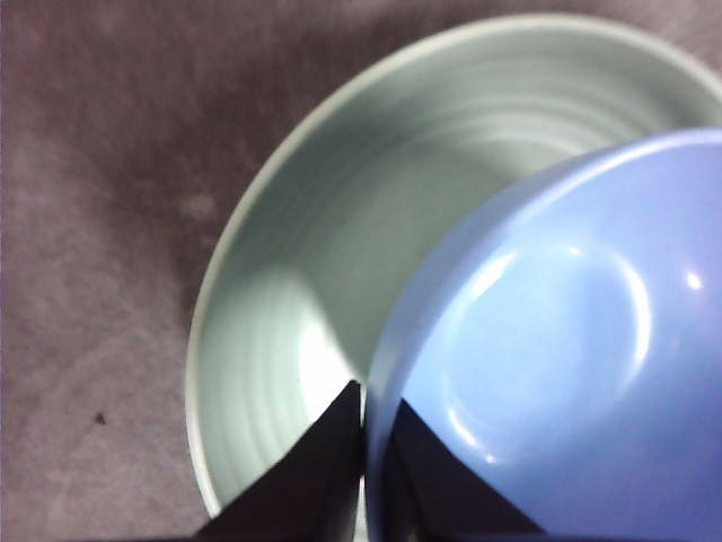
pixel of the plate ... x=326, y=237
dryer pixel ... No dryer visible.
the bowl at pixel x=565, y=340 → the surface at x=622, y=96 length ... 7.8 cm.
